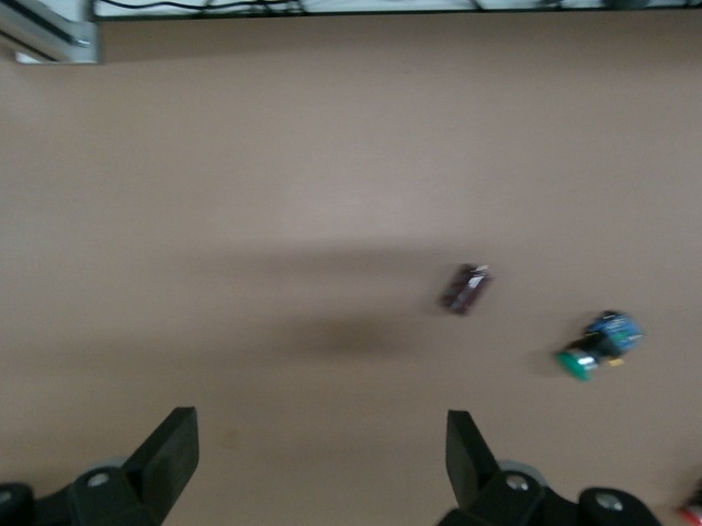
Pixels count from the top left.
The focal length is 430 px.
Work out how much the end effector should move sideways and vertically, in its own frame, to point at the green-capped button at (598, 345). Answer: 267 millimetres right; 56 millimetres down
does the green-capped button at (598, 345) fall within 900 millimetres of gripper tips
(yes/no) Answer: yes
